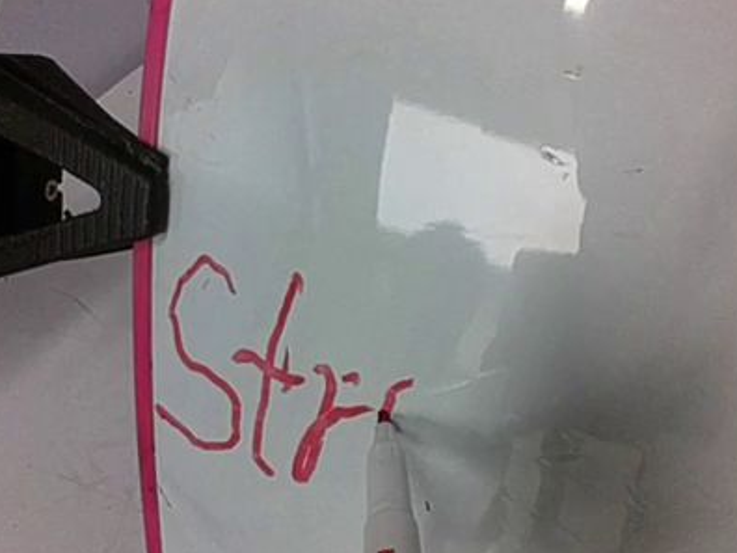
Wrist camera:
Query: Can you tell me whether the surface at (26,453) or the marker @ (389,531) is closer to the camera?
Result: Of the marker @ (389,531) and the surface at (26,453), the one nearer the lens is the marker @ (389,531).
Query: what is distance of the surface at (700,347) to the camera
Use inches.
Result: The distance from the camera to the surface at (700,347) is 4.6 in.
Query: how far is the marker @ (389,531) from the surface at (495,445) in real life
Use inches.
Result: The actual distance between the surface at (495,445) and the marker @ (389,531) is close to 1.9 in.
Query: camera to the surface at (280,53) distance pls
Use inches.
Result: The camera is separated from the surface at (280,53) by 5.3 in.
